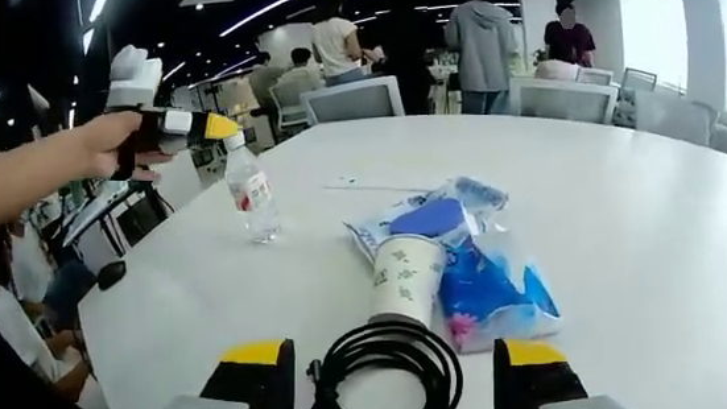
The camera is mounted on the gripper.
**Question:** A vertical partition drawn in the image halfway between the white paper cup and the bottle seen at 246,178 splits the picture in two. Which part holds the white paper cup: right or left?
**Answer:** right

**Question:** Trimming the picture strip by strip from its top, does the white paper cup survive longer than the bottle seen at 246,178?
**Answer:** yes

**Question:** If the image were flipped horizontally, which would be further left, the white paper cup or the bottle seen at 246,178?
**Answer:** the white paper cup

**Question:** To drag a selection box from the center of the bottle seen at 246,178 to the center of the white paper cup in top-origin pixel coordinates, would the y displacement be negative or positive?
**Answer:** positive

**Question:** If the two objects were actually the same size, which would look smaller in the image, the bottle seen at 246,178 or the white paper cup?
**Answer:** the bottle

